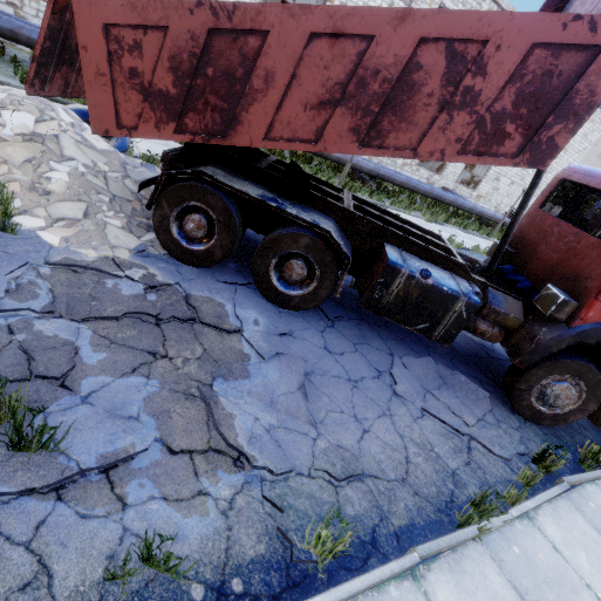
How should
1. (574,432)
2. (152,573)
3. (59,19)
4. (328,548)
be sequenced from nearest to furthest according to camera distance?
(152,573), (328,548), (59,19), (574,432)

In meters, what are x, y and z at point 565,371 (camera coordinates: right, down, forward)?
(3.82, 1.02, 5.65)

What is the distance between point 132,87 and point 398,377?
520 cm

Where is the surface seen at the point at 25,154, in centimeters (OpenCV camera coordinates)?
(-396, -211, 513)

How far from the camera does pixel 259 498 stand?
3.16m

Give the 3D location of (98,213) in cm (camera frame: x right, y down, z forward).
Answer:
(-296, -127, 531)

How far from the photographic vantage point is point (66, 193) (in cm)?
520

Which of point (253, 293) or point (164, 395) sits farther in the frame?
point (253, 293)

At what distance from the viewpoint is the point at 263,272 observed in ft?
17.9

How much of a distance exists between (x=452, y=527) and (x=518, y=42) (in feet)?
16.0

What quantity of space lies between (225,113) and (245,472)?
12.9ft

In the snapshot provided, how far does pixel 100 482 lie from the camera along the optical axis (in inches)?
107

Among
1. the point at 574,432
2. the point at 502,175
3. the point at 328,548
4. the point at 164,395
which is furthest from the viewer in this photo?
the point at 502,175

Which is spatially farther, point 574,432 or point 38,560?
point 574,432

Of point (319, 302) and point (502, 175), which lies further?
point (502, 175)

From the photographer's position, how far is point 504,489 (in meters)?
4.62

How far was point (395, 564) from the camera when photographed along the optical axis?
307cm

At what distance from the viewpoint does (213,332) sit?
15.2 feet

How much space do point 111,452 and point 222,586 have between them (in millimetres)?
1206

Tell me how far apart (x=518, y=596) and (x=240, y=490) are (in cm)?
264

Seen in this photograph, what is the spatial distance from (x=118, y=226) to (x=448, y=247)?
206 inches

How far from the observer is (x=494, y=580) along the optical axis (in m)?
3.54

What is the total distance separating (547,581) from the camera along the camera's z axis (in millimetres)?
3790
